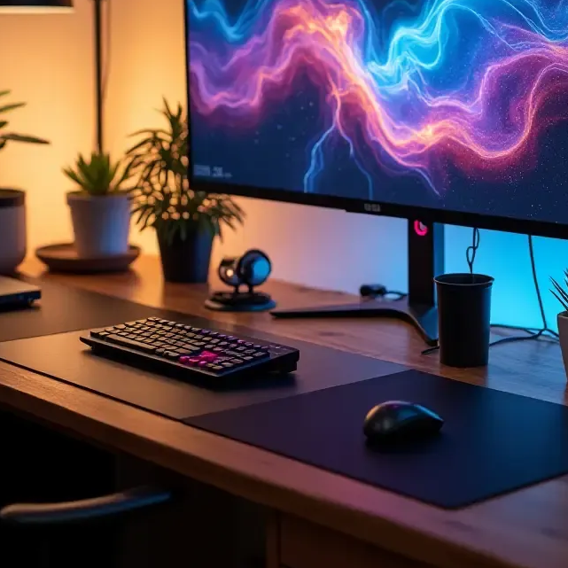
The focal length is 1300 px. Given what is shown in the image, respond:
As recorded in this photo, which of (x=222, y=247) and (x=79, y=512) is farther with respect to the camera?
(x=222, y=247)

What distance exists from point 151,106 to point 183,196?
1.63 feet

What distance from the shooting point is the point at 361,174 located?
1.97 m

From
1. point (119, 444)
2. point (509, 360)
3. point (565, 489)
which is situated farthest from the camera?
point (509, 360)

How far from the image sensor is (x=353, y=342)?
1872 mm

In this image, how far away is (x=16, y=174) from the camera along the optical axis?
277cm

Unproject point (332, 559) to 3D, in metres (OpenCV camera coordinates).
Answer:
(0.05, 0.27, 1.28)

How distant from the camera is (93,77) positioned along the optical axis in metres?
2.87

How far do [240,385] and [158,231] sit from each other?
0.77m

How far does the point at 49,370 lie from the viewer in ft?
5.56

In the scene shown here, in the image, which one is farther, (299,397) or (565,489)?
(299,397)

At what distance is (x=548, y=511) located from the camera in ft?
3.83

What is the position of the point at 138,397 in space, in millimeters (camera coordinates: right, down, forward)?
(-172, 135, 1561)

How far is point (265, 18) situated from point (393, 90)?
0.30 metres

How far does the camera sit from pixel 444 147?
183cm

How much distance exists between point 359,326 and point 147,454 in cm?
64

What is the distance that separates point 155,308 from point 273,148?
32cm

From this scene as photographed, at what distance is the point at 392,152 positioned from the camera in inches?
75.2

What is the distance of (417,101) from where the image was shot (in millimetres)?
1852

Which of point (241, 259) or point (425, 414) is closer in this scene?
point (425, 414)

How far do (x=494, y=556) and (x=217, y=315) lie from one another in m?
1.04

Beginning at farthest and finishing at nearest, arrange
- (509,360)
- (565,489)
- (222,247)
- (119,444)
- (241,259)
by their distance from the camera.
(222,247)
(241,259)
(509,360)
(119,444)
(565,489)

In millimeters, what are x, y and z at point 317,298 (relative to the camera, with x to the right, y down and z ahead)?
(57, 24, 2186)
